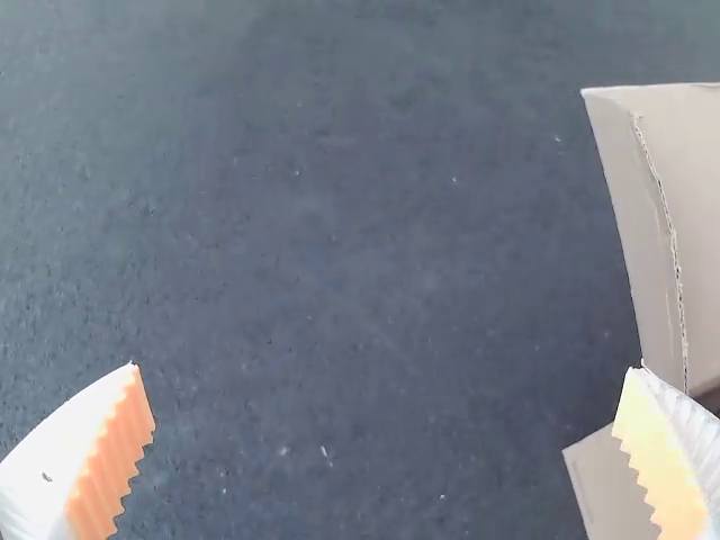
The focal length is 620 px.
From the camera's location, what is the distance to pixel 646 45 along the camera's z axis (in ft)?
1.482

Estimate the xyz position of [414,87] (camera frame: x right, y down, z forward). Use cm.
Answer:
(1.8, -12.9, 39.8)

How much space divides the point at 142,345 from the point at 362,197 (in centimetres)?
15.0

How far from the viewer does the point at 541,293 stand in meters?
0.336

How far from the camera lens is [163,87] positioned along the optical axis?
0.384 m

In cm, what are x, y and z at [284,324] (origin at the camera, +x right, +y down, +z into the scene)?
(-5.3, 2.2, 31.6)

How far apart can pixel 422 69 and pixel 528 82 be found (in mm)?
76

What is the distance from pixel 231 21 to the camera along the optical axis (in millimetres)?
418

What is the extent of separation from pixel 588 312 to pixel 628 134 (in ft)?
0.438

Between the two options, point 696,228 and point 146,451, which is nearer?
point 696,228

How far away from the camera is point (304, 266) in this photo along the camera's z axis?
331mm

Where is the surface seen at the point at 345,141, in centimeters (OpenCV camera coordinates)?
(-2.6, -8.5, 37.2)

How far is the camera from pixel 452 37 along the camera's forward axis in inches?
16.73

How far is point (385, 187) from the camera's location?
14.12 inches

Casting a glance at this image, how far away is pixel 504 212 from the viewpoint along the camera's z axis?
1.176 feet

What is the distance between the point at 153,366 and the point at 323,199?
5.29 inches

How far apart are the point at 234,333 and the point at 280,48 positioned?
21.3 cm

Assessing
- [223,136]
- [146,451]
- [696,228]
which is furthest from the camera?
[223,136]

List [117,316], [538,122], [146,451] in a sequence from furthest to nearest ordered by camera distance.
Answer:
1. [538,122]
2. [117,316]
3. [146,451]

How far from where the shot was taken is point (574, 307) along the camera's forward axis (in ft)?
1.095

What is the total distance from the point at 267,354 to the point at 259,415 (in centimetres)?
3.2

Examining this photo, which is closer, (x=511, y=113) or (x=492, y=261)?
(x=492, y=261)

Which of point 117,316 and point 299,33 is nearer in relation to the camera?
point 117,316
